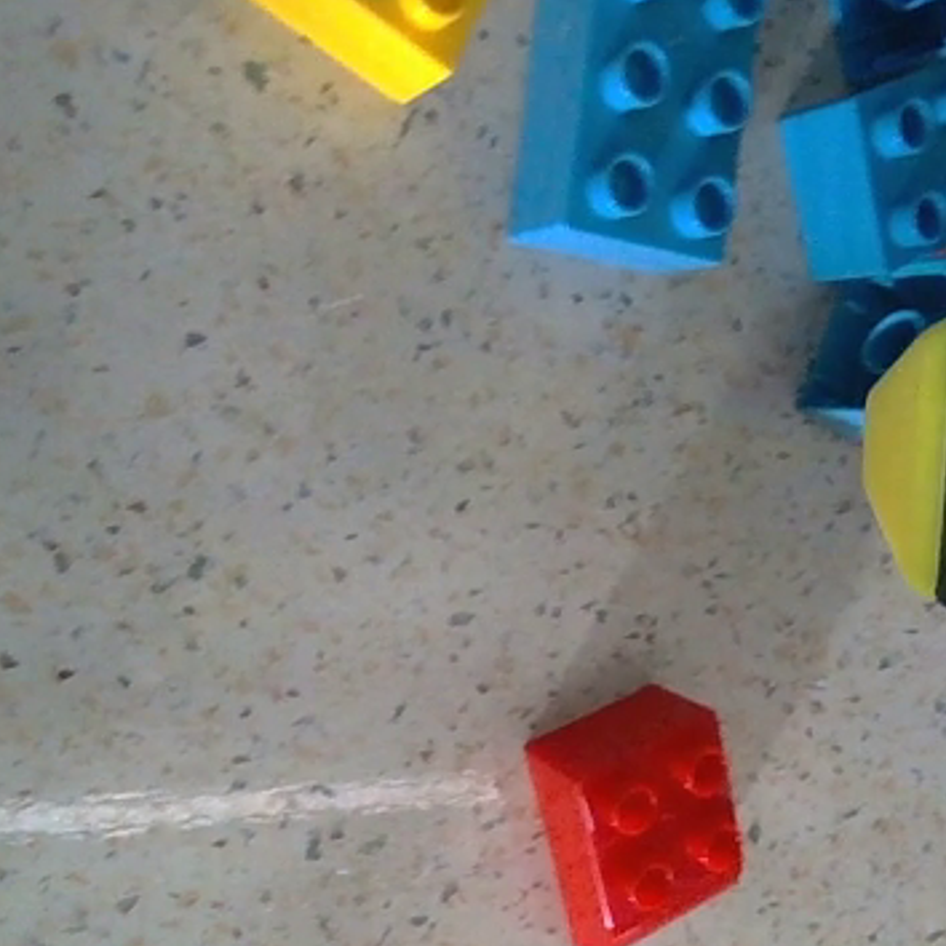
If a cloth is pulled across the picture starting from the left edge, which gets covered first: the small red lego at (634, 784) or the yellow brick at (391, 14)? Answer: the yellow brick
In image pixels, stepping by dx = x of the studded blue brick at (645, 36) minus x of the yellow brick at (391, 14) moves you which way, left or right? Answer: right
To slide the small red lego at (634, 784) toward the centre of the photo, which side of it should I push, right or left? Answer: right
